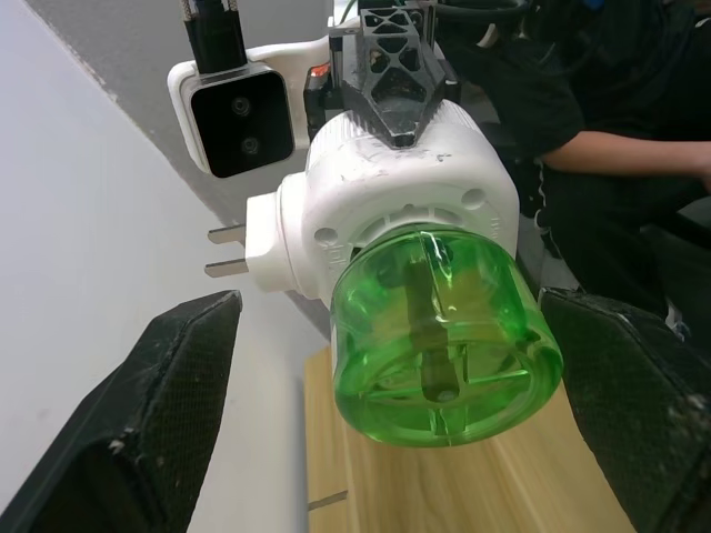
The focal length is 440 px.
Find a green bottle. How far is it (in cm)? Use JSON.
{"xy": [448, 354], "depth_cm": 7.8}
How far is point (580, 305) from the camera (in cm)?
8.6
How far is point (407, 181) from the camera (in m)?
0.09
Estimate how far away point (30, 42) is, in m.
0.57
